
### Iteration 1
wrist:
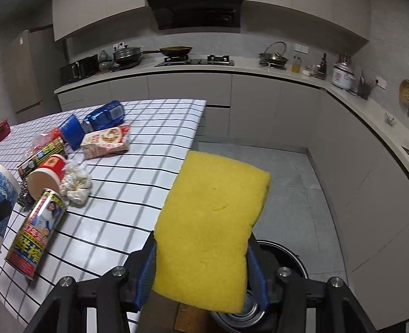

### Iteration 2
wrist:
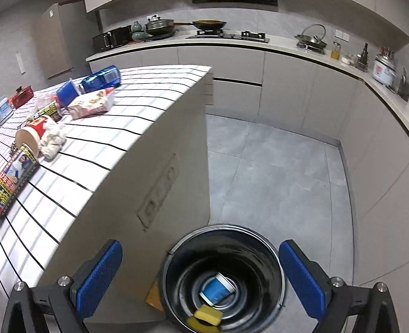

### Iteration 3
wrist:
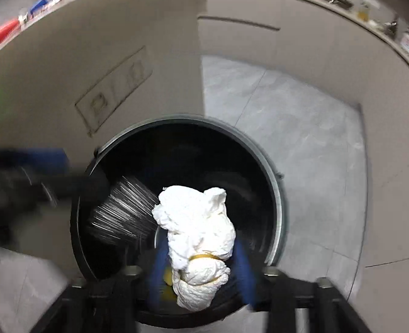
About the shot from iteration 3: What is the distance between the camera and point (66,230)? Approximately 11.2 inches
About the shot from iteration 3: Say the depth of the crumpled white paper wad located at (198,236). Approximately 3.8 inches
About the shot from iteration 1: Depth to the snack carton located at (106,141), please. Approximately 13.8 inches
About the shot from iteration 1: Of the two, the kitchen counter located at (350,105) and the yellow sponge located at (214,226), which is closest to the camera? The yellow sponge
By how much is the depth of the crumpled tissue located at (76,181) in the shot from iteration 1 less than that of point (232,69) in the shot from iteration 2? 47.8 inches
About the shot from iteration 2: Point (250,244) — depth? Approximately 14.6 inches
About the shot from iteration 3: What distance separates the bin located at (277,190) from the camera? Approximately 7.1 inches
